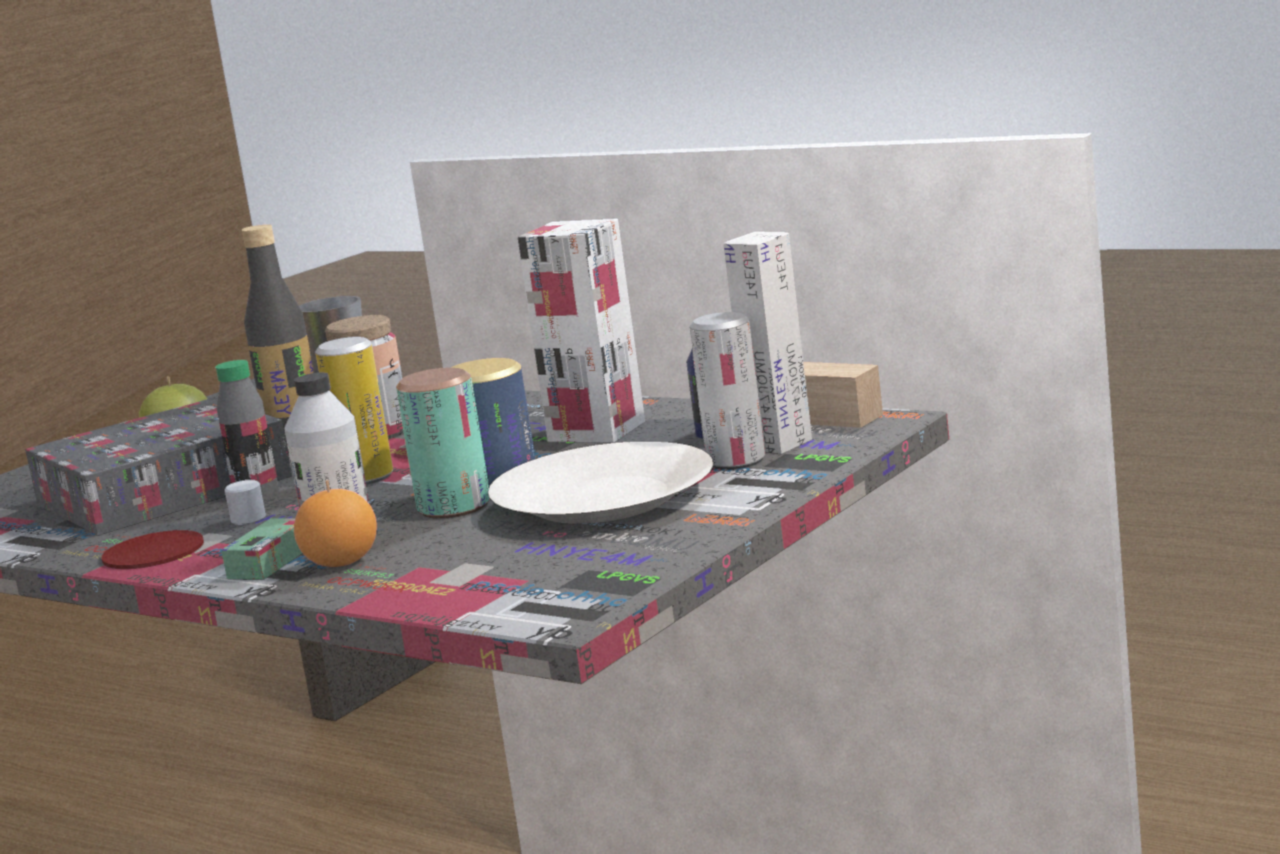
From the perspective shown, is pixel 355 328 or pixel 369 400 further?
pixel 355 328

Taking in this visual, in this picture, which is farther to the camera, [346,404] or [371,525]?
[346,404]

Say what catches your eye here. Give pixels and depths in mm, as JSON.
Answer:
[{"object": "can", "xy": [443, 442], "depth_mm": 1713}, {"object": "box", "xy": [261, 551], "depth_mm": 1634}]

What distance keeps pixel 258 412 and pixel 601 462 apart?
1.090 feet

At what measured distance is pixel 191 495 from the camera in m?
1.874

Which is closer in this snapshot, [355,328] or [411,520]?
[411,520]

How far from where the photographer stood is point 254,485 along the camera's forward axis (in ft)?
5.898

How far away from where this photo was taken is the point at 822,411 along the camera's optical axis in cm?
185.9

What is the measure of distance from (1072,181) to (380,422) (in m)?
0.776

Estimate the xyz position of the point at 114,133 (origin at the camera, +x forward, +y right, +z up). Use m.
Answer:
(6.170, -1.643, 0.917)

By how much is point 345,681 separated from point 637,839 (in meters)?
0.895

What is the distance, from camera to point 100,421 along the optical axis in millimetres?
5885

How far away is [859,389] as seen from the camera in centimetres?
183.4

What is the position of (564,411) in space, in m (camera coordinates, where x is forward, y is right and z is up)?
(1.914, -0.073, 0.015)

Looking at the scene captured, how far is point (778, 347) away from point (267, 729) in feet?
6.372

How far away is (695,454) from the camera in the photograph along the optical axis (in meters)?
1.751

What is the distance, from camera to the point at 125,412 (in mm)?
5956

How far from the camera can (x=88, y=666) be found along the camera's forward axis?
12.706ft
